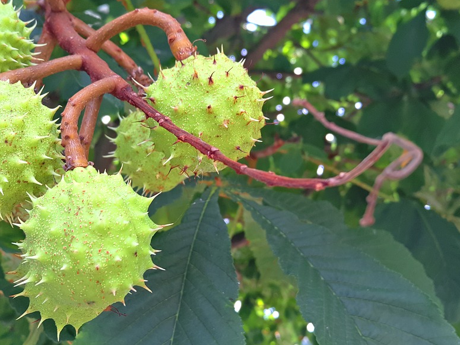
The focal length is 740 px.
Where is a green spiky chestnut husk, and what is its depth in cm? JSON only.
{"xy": [84, 247], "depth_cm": 20.5}
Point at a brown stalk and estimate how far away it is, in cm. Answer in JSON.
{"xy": [145, 19], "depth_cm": 24.9}
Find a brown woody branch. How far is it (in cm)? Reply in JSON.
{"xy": [181, 50], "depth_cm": 23.9}
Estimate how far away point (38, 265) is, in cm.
21.0
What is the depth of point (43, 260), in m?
0.208
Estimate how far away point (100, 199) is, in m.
0.209
